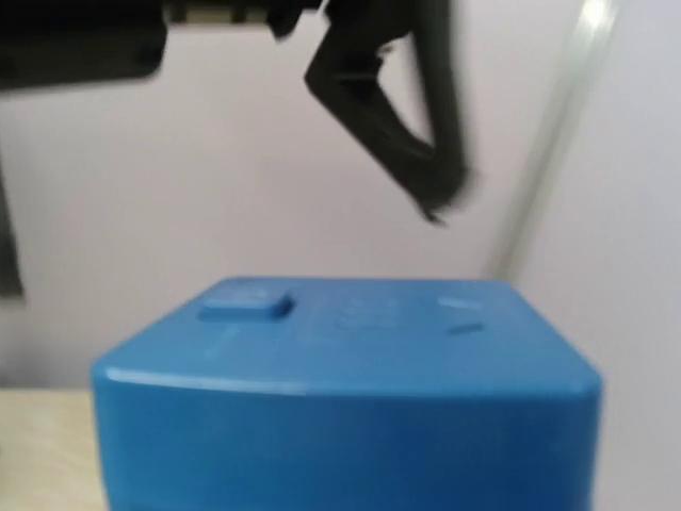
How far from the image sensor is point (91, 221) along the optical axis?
588 millimetres

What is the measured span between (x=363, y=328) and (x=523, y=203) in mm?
790

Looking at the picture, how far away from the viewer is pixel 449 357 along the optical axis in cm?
6.1

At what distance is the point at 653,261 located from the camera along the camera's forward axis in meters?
0.64

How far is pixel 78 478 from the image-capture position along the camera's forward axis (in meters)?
0.53

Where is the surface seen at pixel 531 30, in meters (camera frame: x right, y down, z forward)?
(0.255, -0.300, 0.672)

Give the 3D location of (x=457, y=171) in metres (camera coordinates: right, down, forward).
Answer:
(0.028, -0.020, 0.126)

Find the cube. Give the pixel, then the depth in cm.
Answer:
(351, 394), 5.3 cm

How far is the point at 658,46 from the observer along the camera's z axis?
641 millimetres

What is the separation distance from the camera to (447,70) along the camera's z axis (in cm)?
12.8

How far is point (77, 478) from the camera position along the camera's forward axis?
525 mm

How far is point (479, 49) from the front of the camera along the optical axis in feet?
2.16

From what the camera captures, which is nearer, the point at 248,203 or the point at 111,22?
the point at 111,22

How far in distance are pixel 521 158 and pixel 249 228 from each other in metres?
0.41

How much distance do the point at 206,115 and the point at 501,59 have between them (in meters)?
0.39

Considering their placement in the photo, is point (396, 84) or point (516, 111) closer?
point (396, 84)

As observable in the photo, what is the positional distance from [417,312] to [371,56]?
106 millimetres
